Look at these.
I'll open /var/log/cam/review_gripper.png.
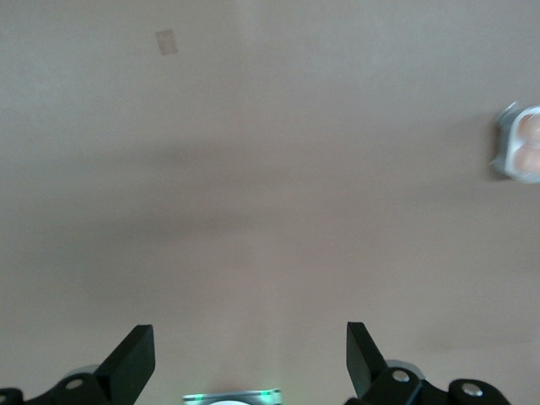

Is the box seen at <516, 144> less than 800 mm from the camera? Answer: Yes.
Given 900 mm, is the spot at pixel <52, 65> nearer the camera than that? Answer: Yes.
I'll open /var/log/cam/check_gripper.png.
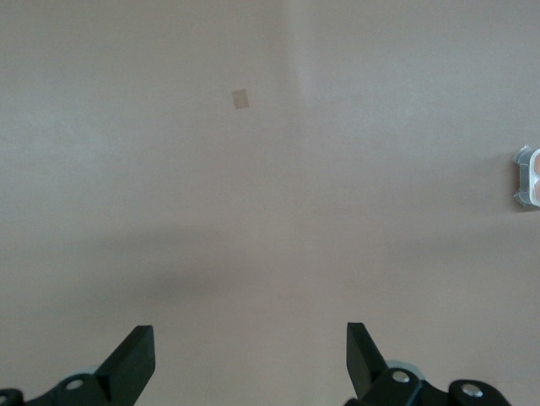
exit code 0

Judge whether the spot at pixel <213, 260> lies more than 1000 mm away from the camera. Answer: No.
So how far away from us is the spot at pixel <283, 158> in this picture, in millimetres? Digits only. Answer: 563
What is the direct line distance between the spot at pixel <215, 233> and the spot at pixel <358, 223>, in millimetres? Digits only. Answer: 253
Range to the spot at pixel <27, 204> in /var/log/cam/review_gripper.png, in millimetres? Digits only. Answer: 512
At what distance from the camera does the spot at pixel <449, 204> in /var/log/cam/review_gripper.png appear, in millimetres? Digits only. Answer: 527
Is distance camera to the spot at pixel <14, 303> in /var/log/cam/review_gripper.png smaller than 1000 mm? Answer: Yes.
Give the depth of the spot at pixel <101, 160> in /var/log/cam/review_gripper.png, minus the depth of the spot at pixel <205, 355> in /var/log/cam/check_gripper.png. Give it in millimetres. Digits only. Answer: -118
